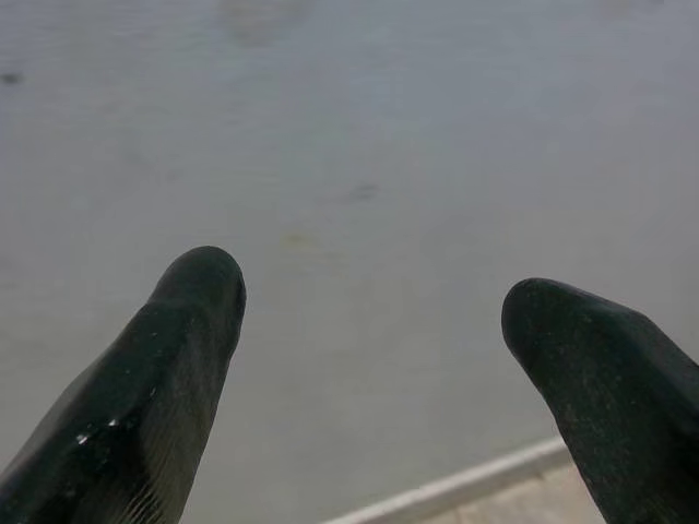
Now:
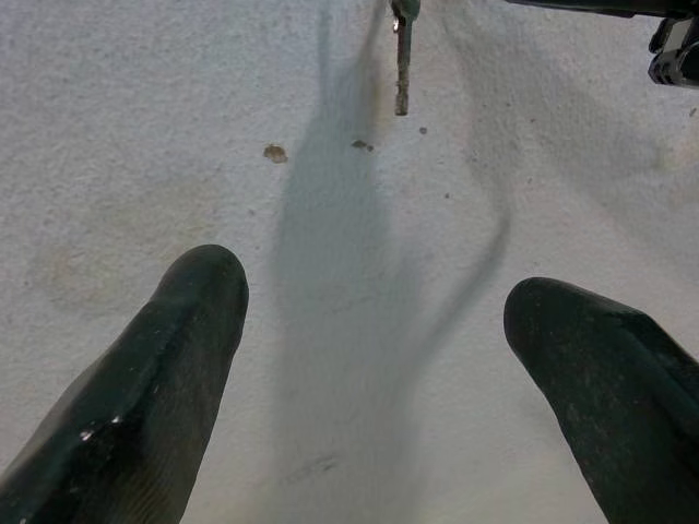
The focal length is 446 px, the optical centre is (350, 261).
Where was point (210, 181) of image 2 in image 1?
out of view
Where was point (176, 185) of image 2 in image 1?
out of view
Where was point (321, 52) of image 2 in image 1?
out of view
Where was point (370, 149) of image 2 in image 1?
out of view
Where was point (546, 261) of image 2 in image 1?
[530, 58]
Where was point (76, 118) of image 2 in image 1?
out of view
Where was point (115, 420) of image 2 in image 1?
on the gripper
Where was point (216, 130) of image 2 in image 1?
out of view
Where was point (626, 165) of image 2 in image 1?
out of view
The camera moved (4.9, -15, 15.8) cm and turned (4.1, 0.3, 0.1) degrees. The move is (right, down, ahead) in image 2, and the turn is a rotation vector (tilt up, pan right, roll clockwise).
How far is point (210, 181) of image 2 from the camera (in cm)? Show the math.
Match in image 1: out of view, so can't triangulate
Depth ≈ 16.7 cm
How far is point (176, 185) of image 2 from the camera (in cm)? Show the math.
Match in image 1: out of view, so can't triangulate
Depth ≈ 16.4 cm
